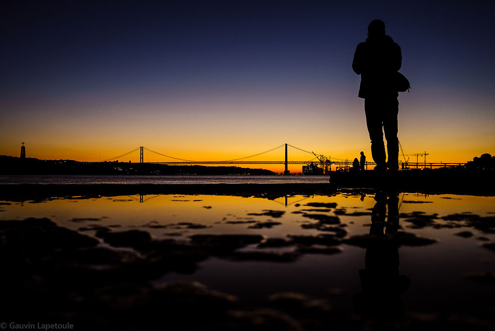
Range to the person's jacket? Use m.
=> 4.42
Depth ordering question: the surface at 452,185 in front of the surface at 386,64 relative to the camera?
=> no
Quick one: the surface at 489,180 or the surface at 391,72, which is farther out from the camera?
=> surface at 489,180
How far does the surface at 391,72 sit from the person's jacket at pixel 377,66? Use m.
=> 0.18
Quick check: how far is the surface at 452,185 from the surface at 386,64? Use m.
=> 2.29
